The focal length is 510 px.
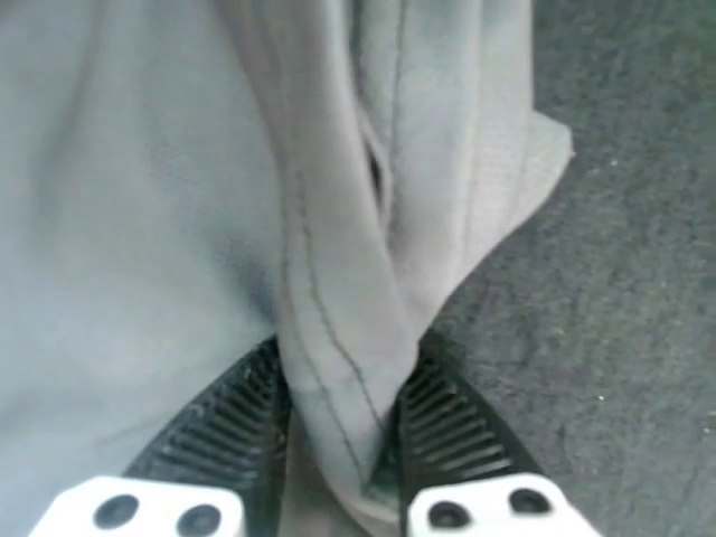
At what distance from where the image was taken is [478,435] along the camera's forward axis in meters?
0.099

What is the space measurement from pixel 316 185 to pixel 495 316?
0.183 feet

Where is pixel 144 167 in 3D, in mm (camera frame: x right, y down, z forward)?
(-48, -22, 118)

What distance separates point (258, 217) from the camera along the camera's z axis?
12.2cm

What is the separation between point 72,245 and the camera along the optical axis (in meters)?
0.121

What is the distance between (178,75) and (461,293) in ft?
0.278

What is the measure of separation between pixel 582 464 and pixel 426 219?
0.269 ft

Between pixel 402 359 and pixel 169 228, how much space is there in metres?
0.063

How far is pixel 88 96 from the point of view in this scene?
11.4 cm

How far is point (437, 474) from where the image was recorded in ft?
0.299

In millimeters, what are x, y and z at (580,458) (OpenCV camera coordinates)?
(62, 54, 139)

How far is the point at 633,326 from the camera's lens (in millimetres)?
119

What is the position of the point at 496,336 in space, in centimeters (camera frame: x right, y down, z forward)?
(3.7, 1.9, 13.1)

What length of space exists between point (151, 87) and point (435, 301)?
0.083 metres

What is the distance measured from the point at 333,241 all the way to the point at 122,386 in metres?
0.064

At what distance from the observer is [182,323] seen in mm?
126

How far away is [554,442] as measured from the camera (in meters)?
0.141

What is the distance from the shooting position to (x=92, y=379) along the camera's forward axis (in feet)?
0.412
